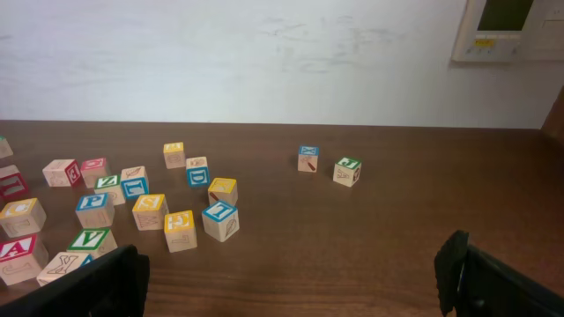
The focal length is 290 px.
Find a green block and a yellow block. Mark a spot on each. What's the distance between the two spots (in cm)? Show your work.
Green block: pixel (89, 239), depth ≈ 29.2 cm
Yellow block: pixel (179, 220), depth ≈ 31.5 cm
Offset across the image ≈ 8.6 cm
Depth offset = 31.5 - 29.2 = 2.3 cm
Distance = sqrt(offset across the image^2 + depth offset^2) = sqrt(8.6^2 + 2.3^2) = 8.9 cm
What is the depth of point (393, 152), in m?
0.524
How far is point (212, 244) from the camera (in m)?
0.327
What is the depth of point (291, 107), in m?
0.622
